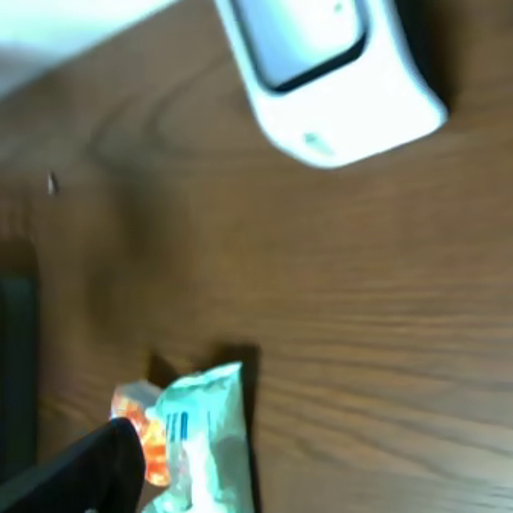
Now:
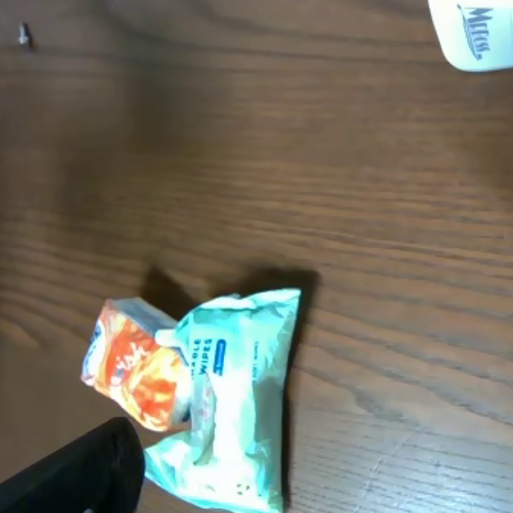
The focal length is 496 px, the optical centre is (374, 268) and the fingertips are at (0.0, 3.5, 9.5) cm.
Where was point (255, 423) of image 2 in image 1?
[218, 474]
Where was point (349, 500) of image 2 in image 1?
out of view
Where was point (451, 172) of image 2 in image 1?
[337, 252]
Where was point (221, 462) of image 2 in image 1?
[196, 507]
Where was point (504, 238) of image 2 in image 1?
[382, 301]
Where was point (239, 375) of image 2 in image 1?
[200, 438]
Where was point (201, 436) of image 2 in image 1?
[181, 488]
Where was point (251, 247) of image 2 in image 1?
[213, 329]
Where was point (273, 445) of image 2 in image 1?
[240, 489]
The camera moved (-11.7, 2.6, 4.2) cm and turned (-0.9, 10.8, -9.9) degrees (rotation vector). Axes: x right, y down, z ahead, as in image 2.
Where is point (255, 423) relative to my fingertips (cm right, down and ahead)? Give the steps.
In image 1: (218, 474)
Lens distortion: small
Corrected for the turn = (218, 474) rotated by (0.9, -10.8, 9.9) degrees = (73, 442)
Shift in x = 73 - 255 = -182 px
Pixels from centre = 73 - 374 = -301 px
Depth = (focal length * move right - pixels from centre * move ahead) / shift = (496 * (-11.7) - (-301) * 4.2) / (-182) = (-5803.2 - (-1264.2)) / (-182) = -4539 / (-182) = 24.9 cm
Right of the camera = (x - centre x) * depth / focal length = (255 - 374) * 24.9 / 496 = -6.0 cm
Down from the camera = (y - centre y) * depth / focal length = (423 - 268) * 24.9 / 496 = 7.8 cm
Offset = (right, down, depth) - fingertips = (-6.0, 7.8, 24.9) - (0.0, 3.5, 9.5) = (-6.0, 4.3, 15.4) cm
Between the fingers? no
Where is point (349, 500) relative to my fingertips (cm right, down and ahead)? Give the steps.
In image 1: out of view, so can't triangulate
Depth by eye ≈ 25.9 cm
Right of the camera = (x - centre x) * depth / focal length = (349 - 374) * 25.9 / 496 = -1.3 cm
Down from the camera = (y - centre y) * depth / focal length = (500 - 268) * 25.9 / 496 = 12.1 cm
Offset = (right, down, depth) - fingertips = (-1.3, 12.1, 25.9) - (0.0, 3.5, 9.5) = (-1.3, 8.6, 16.4) cm
Between the fingers? no
